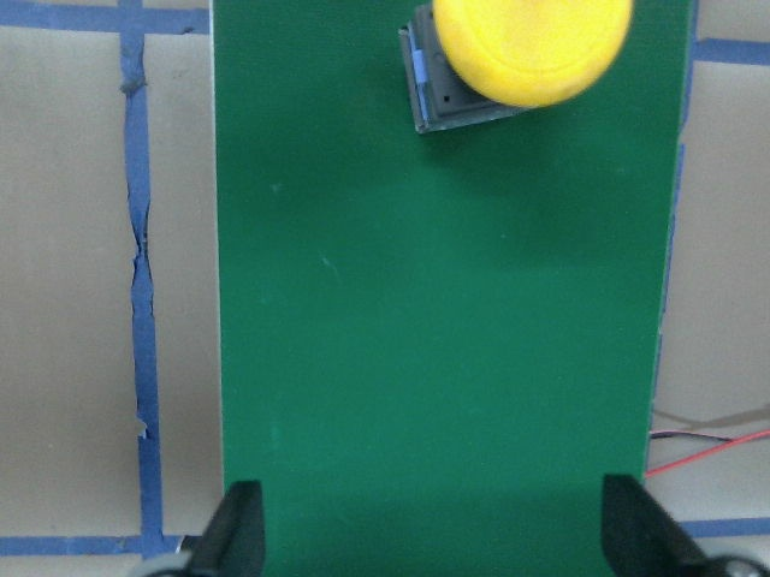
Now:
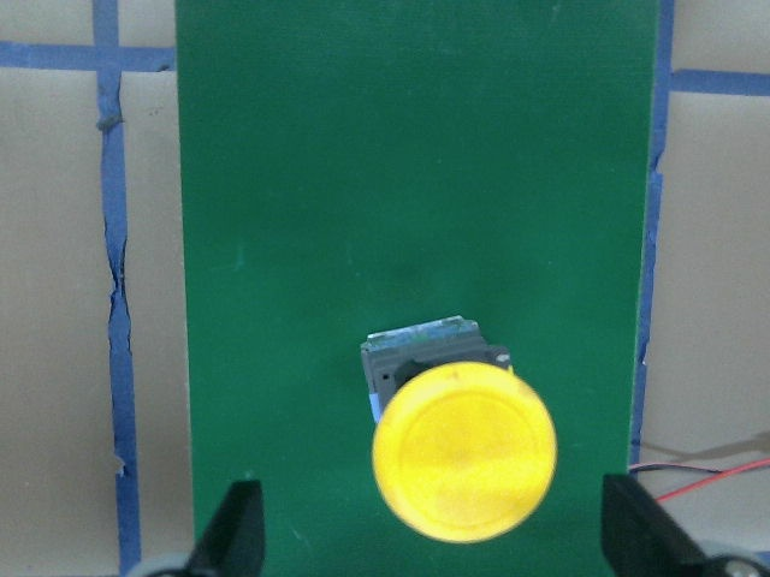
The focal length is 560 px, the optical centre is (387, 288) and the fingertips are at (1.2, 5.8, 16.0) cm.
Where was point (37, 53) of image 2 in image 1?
[60, 14]
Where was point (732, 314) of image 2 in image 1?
[748, 286]
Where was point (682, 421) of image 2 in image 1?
[695, 390]
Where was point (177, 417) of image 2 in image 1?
[200, 381]
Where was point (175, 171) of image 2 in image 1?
[200, 134]
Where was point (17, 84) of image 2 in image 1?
[39, 45]
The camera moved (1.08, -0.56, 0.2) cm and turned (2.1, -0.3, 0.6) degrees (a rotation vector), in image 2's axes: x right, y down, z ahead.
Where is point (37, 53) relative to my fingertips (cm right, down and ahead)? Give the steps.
Same point in image 1: (60, 14)
Lens distortion: small
Without the rotation = (60, 14) rotated by (-2.1, 0.3, -0.6) degrees = (67, 43)
Parallax in x = 67 − 37 = 30 px
Pixels from centre = 67 − 387 = -320 px
Depth = (focal length × move right − pixels from centre × move ahead) / parallax = (560 × 1.08 − (-320) × 0.2) / 30 = (604.8 − (-64)) / 30 = 668.8 / 30 = 22.3 cm
Right of the camera ≈ -14.0 cm
Down from the camera ≈ -9.5 cm
Offset = (right, down, depth) − fingertips = (-14.0, -9.5, 22.3) − (1.2, 5.8, 16.0) = (-15.2, -15.3, 6.3) cm
Would the fingertips close on that exact spot? no
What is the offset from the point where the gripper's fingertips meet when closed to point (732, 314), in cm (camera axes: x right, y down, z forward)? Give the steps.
Same point in image 1: (748, 286)
Lens distortion: small
Without the rotation = (748, 286) rotated by (-2.1, 0.3, -0.6) degrees = (752, 303)
Parallax in x = 752 − 732 = 20 px
Pixels from centre = 752 − 387 = 365 px
Depth = (focal length × move right − pixels from centre × move ahead) / parallax = (560 × 1.08 − 365 × 0.2) / 20 = (604.8 − 73) / 20 = 531.8 / 20 = 26.6 cm
Right of the camera = (x − centre x) × depth / focal length = (732 − 387) × 26.6 / 560 = 16.4 cm
Down from the camera = (y − centre y) × depth / focal length = (314 − 288) × 26.6 / 560 = 1.2 cm
Offset = (right, down, depth) − fingertips = (16.4, 1.2, 26.6) − (1.2, 5.8, 16.0) = (15.2, -4.6, 10.6) cm
Would the fingertips close on that exact spot? no
